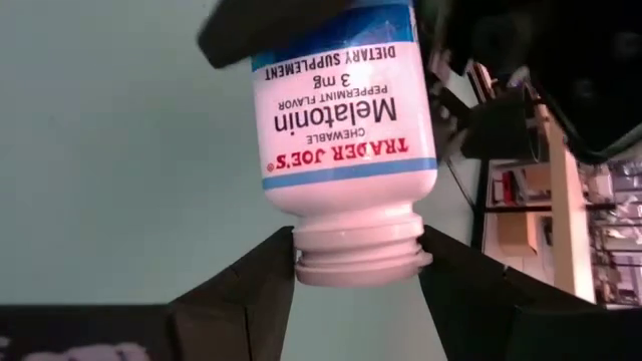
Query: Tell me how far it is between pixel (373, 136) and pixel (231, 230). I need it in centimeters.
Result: The real-world distance between pixel (373, 136) and pixel (231, 230) is approximately 12.9 centimeters.
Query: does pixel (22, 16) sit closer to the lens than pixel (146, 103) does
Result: yes
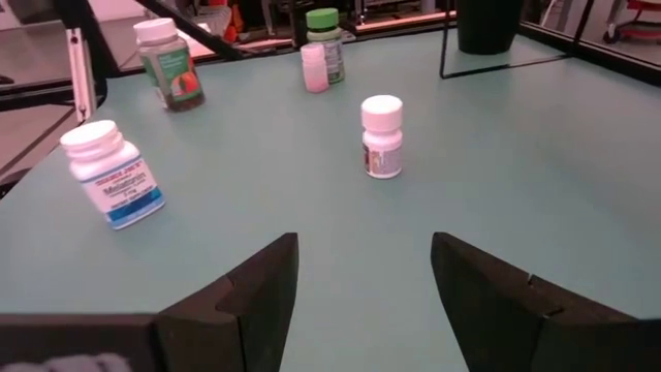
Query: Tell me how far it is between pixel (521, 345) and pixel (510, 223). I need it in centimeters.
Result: The real-world distance between pixel (521, 345) and pixel (510, 223) is approximately 20.9 centimeters.
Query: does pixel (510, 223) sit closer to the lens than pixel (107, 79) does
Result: yes
